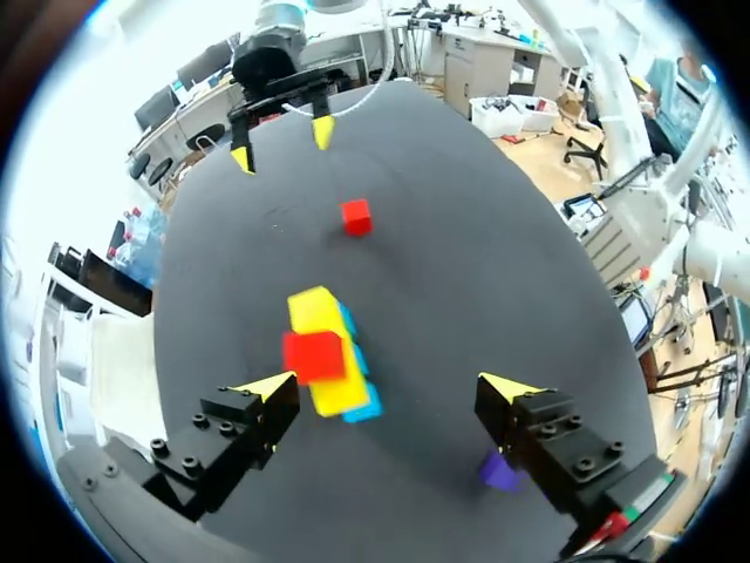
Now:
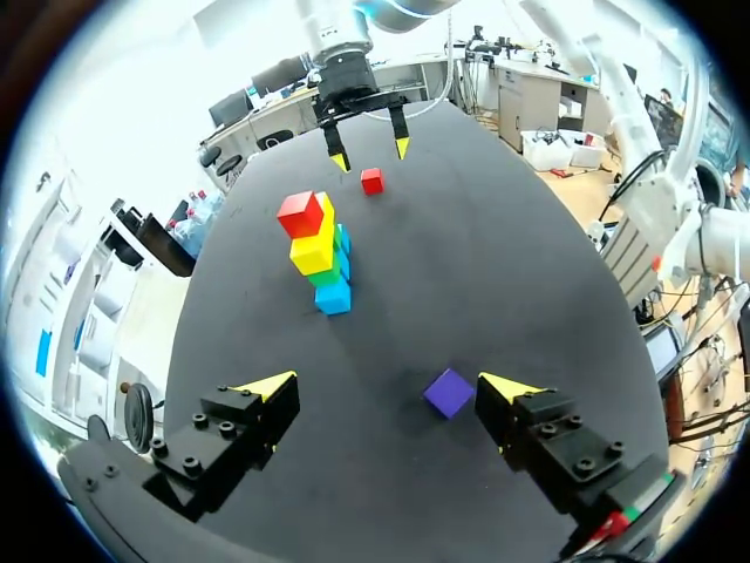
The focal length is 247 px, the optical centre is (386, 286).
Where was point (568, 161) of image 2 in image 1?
[520, 126]
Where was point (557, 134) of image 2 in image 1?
[507, 100]
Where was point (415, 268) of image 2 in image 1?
[445, 348]
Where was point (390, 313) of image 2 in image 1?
[431, 408]
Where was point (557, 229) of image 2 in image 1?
[572, 268]
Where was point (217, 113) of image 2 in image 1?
[143, 116]
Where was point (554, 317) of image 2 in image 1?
[577, 372]
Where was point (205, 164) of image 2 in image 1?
[136, 176]
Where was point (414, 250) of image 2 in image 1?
[437, 323]
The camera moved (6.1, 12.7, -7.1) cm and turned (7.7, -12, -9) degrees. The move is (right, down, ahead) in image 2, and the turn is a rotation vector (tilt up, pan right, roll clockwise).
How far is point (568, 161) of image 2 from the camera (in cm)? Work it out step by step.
Match in image 1: (520, 126)
Lens distortion: too large to triangulate
Depth by eye ~ 137.0 cm
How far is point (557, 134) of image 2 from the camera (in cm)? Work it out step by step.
Match in image 1: (507, 100)
Lens distortion: too large to triangulate
Depth by eye ~ 136.9 cm
